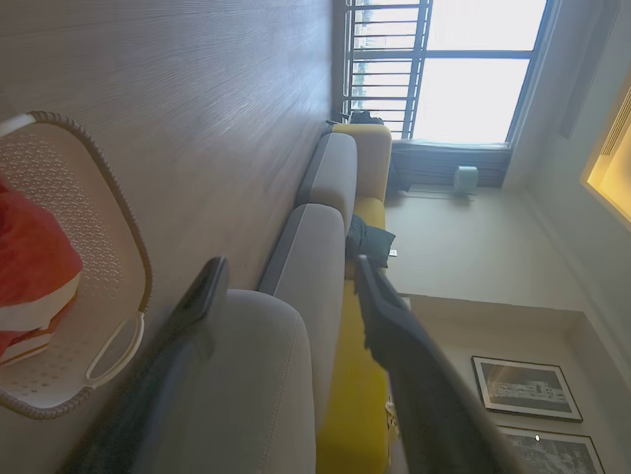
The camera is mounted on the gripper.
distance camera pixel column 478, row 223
Roughly 10.2 feet.
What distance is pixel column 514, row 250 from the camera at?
Roughly 9.2 feet.
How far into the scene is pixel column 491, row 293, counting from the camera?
Roughly 8.0 feet.
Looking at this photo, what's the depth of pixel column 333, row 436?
Roughly 4.5 feet.
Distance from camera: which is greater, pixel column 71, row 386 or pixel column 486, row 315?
Pixel column 486, row 315.
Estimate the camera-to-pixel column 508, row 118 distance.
Roughly 11.2 feet.
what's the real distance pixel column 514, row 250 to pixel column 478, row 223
Roughly 1.3 feet.
